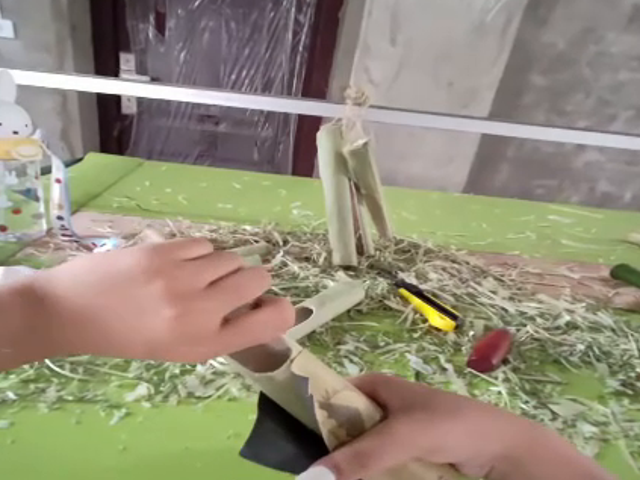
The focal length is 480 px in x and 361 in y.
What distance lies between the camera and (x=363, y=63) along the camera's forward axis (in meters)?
1.72

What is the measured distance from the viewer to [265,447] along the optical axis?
8.37 inches

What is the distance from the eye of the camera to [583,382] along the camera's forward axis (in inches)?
16.91

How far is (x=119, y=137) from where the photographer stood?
7.399 feet

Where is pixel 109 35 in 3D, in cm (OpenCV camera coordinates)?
(-85.1, -109.4, 201.0)

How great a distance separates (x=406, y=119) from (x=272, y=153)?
1592 mm

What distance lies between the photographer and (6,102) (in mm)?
581

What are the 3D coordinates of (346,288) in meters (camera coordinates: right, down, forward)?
(0.030, 0.070, 0.514)

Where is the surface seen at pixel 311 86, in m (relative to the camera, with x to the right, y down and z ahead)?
(-0.035, -0.833, 2.028)

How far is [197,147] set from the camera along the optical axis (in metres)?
2.26

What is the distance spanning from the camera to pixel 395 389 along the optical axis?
0.832ft

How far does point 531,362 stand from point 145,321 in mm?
389

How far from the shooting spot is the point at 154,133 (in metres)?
2.22

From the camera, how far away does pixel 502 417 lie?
0.771 feet
